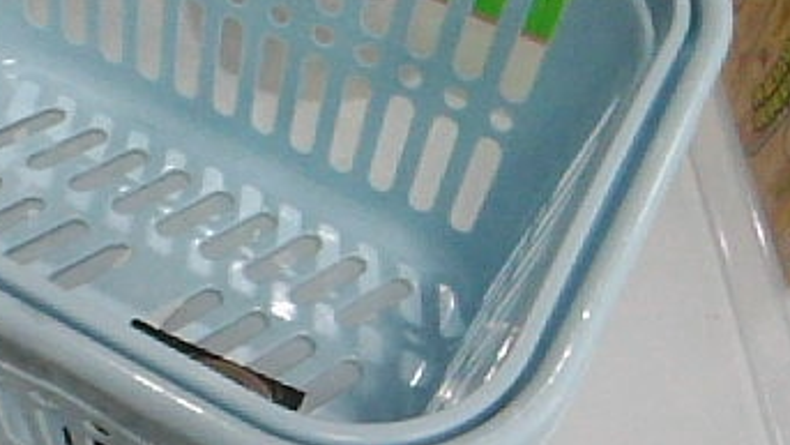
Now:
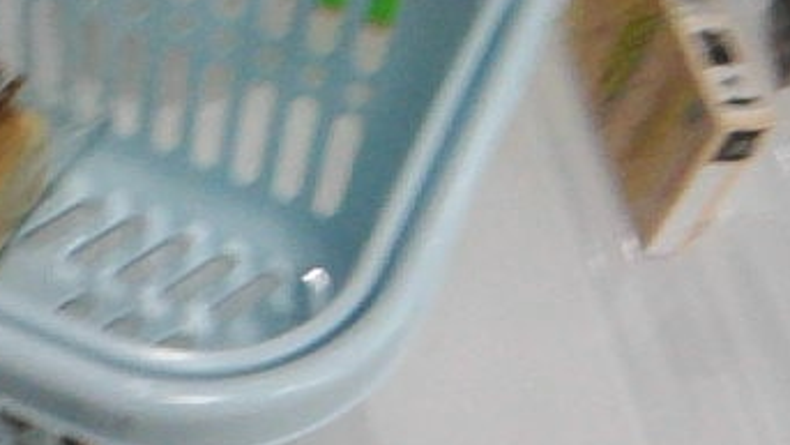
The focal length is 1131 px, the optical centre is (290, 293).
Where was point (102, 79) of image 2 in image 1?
[242, 77]
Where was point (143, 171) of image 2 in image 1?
[277, 166]
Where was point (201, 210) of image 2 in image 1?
[332, 212]
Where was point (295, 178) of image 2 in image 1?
[432, 191]
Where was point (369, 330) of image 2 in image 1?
[522, 418]
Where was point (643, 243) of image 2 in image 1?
out of view
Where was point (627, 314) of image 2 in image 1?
[767, 355]
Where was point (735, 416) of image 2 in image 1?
out of view
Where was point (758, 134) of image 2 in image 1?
out of view
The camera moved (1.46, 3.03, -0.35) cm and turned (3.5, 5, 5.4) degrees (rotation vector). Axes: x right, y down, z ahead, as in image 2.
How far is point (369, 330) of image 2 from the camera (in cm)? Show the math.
Match in image 1: (522, 418)
Lens distortion: small
With the camera's turn undone = (522, 418) rotated by (-3.5, -5, -5.4) degrees = (436, 468)
Disparity in y = 468 - 330 = 138 px
Pixels from centre = 468 - 293 = 175 px
Depth = (focal length * move down - pixels from centre * move ahead) / disparity = (1131 * 3.03 - 175 * (-0.35)) / 138 = (3426.93 - (-61.25)) / 138 = 3488.18 / 138 = 25.3 cm
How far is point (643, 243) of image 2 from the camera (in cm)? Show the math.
Match in image 1: out of view, so can't triangulate
Depth ≈ 52.0 cm
